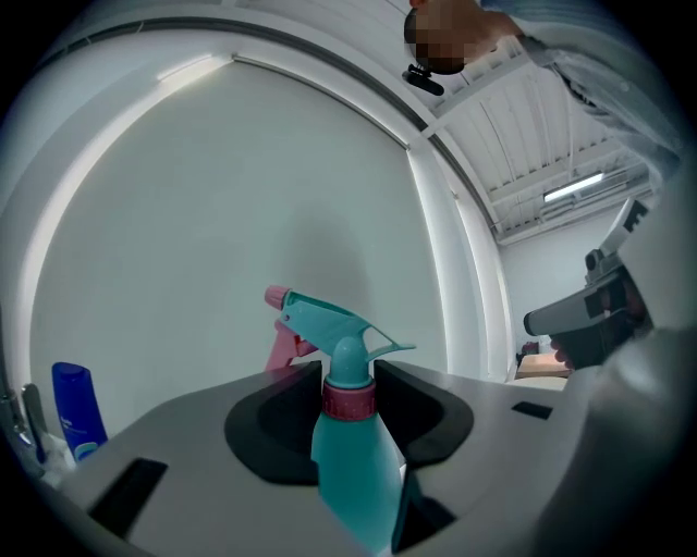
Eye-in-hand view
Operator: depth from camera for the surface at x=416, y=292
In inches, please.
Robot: 28.3in
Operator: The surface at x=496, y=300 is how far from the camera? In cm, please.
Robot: 132.1cm
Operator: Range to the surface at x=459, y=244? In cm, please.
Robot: 84.5cm
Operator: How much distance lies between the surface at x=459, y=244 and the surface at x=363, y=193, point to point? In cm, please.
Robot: 62.9cm
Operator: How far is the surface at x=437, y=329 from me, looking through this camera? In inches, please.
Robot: 29.9in
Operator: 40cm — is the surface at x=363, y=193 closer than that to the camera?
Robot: Nope
